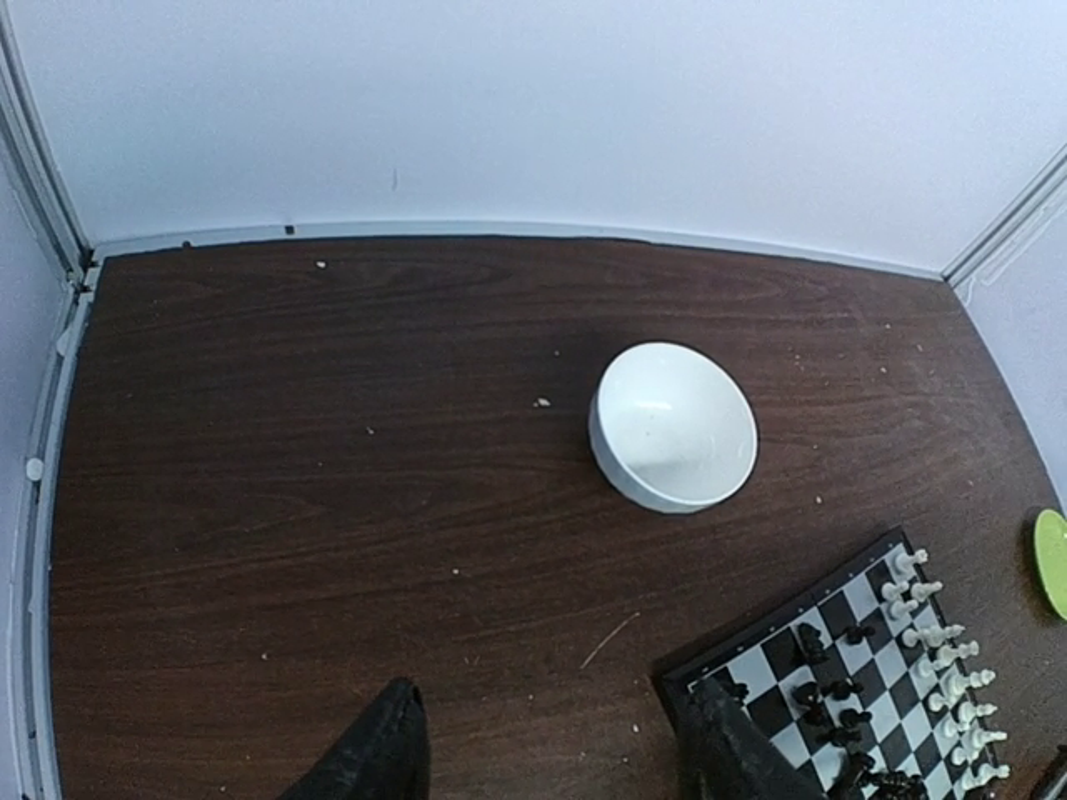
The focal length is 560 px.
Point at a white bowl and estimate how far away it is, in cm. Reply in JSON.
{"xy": [672, 424], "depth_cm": 41.0}
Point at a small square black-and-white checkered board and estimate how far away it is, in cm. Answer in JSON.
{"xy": [761, 659], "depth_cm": 34.3}
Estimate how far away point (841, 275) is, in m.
0.63
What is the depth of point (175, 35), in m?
0.27
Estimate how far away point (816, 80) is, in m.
0.42
